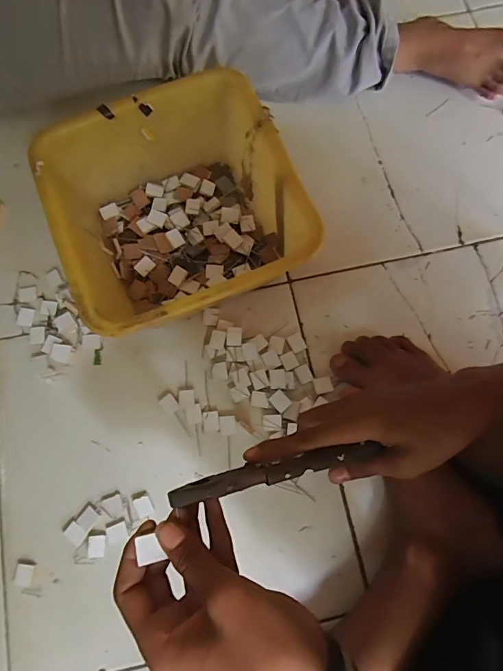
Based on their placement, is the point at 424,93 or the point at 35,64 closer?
the point at 35,64

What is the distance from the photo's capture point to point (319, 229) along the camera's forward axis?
0.434 metres

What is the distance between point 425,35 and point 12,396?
0.737 m

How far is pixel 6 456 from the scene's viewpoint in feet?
1.608

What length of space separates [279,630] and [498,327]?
0.466 meters

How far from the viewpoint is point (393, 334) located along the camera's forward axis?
1.752ft

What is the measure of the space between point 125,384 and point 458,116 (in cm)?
61.7

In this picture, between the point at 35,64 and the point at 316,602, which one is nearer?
the point at 316,602

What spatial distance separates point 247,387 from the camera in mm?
505

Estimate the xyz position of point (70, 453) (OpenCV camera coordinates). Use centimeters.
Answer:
(-21.9, 14.2, 49.4)

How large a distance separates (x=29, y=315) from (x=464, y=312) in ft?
1.864

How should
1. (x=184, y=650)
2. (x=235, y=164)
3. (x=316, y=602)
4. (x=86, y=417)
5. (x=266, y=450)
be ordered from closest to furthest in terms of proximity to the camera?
1. (x=184, y=650)
2. (x=266, y=450)
3. (x=316, y=602)
4. (x=86, y=417)
5. (x=235, y=164)

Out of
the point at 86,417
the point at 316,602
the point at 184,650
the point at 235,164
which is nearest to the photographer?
the point at 184,650

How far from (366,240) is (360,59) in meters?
0.260

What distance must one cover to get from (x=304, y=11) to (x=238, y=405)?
53.0 cm

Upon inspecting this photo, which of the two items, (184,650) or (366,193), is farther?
(366,193)

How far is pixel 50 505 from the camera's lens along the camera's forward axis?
1.565 ft

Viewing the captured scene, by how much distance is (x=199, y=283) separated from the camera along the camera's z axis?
0.526 meters

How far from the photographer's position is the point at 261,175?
509 millimetres

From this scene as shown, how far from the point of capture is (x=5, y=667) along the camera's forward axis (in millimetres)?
438

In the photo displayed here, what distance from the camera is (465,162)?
23.42 inches

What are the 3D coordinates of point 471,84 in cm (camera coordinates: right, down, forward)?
(32.3, -36.7, 59.8)

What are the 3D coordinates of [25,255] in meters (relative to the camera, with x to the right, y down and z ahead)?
(-0.311, -0.110, 0.560)
